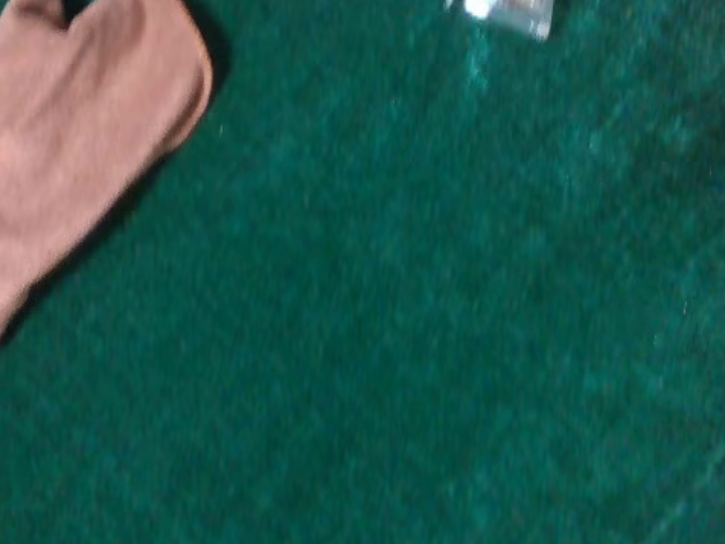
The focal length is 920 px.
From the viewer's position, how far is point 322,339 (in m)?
0.433

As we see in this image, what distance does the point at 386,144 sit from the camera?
42.5cm

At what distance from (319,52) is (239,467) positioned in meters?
0.198

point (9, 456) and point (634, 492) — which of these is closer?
point (634, 492)

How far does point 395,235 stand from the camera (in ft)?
1.400

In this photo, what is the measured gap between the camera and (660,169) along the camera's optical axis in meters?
0.411

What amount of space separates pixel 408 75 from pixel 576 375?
154mm

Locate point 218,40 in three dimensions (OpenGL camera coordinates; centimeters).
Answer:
(-6.8, 11.0, -43.3)

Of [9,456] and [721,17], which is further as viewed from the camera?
[9,456]

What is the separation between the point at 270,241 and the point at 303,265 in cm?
2.0

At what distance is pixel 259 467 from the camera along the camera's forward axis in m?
0.439

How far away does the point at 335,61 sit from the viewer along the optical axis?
16.78 inches

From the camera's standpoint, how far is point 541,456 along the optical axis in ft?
1.388

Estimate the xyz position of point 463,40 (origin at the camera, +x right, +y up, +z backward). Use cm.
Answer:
(4.6, 10.5, -41.8)

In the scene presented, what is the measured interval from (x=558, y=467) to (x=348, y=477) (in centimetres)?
9.4

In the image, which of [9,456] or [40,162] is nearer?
[40,162]

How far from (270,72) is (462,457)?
0.651 feet

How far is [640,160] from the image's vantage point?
1.350 feet

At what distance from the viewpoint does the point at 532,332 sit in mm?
421

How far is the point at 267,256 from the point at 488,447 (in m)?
0.133

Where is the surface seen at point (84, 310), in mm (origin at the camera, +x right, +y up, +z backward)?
(-135, -19, -447)
